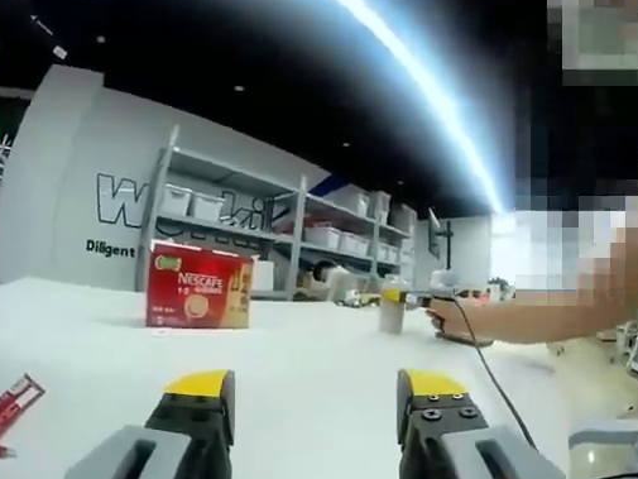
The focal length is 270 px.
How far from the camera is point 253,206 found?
10.430 ft

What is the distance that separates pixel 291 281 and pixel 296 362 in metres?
2.371

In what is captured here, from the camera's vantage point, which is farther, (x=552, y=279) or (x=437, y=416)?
(x=552, y=279)

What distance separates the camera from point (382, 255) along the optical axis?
411.1 centimetres

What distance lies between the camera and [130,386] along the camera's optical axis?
199mm

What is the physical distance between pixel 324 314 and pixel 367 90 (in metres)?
2.272

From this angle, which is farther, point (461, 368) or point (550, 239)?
point (550, 239)

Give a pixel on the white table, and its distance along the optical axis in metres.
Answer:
(310, 360), 0.412 metres

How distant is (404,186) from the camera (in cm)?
450.2

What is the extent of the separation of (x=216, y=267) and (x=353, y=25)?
2.051 meters

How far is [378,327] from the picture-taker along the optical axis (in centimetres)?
73.4

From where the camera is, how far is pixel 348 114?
109.18 inches

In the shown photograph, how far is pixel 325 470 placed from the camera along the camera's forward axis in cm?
13.6

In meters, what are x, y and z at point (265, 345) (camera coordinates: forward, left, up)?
(0.475, 0.103, -0.202)

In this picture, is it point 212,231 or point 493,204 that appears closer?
point 212,231

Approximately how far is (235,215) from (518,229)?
5037mm

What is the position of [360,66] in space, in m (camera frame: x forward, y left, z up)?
(2.018, -0.362, 1.568)

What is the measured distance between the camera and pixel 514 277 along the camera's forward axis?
13.282 feet
